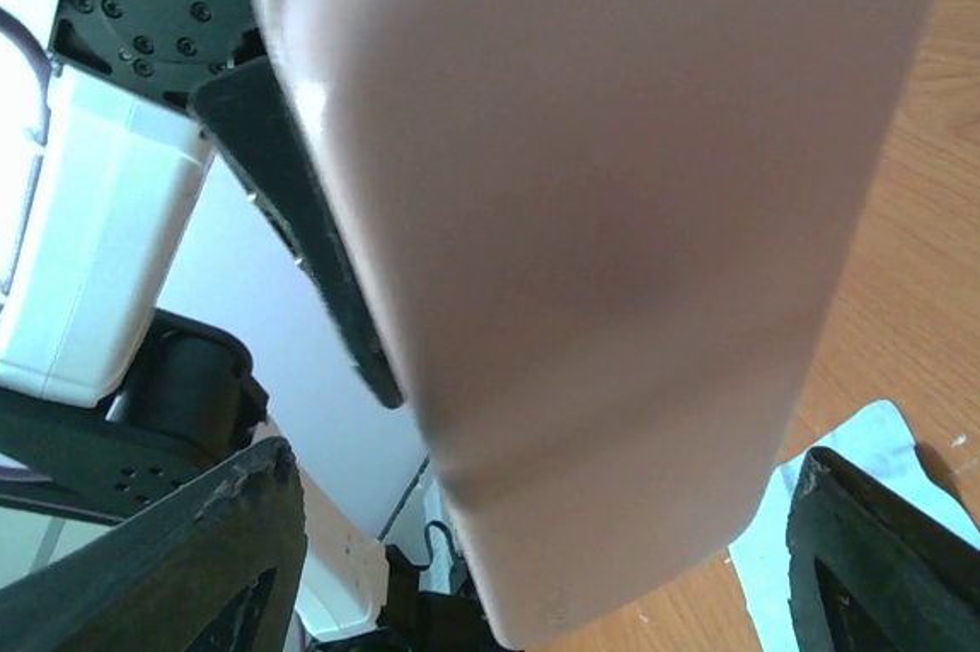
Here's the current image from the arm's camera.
> How far does the TCP still need to travel forward to reach the level of the light blue cloth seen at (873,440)?
Around 18.8 centimeters.
> Is the gripper more to the left than the light blue cloth is? Yes or no?
Yes.
